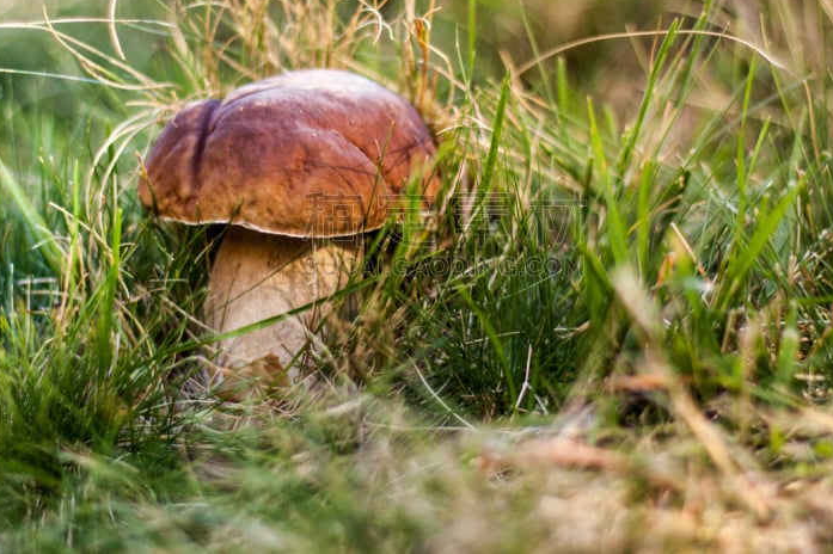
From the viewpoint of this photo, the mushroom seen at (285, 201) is 0.328 m away.
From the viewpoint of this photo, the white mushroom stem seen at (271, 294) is 0.363 m away.
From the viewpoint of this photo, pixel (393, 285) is 0.337 m away.
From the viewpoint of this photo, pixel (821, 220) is 0.359 m away.
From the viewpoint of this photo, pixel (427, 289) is 0.353 m away.
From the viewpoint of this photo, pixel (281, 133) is 0.331 m away.
